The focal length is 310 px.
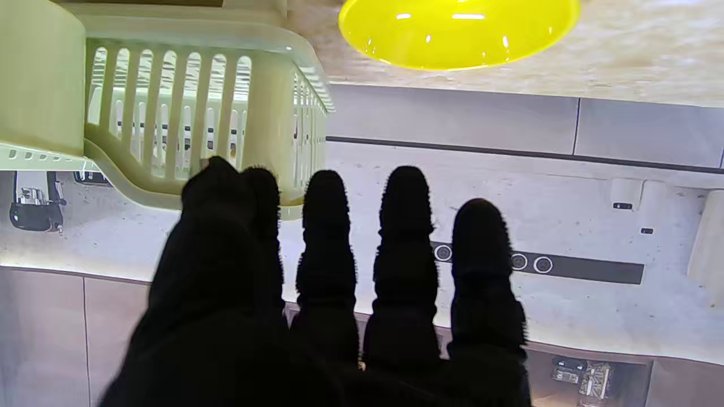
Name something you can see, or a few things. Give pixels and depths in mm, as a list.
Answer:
- dishrack [171,113]: 242 mm
- yellow bowl [458,30]: 234 mm

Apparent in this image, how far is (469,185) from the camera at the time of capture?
0.516m

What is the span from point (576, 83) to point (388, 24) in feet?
0.996

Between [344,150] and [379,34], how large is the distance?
31.4 cm

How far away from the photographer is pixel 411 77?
1.410 feet

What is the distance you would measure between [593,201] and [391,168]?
33.0 centimetres

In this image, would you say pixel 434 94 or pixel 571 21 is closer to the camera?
pixel 571 21

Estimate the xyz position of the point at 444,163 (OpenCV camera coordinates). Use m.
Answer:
(0.169, -0.079, 0.518)

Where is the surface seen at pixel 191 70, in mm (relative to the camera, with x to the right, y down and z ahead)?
(-120, -110, 241)

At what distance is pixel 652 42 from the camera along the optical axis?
0.268 m

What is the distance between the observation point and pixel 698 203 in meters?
0.481

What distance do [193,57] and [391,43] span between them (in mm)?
155

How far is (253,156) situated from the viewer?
0.791 feet

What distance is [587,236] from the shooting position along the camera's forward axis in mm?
504

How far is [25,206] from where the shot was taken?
2.085 ft

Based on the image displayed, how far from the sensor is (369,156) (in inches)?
21.26

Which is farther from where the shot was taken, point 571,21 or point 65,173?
point 65,173

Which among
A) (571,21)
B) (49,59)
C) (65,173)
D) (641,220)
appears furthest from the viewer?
(65,173)
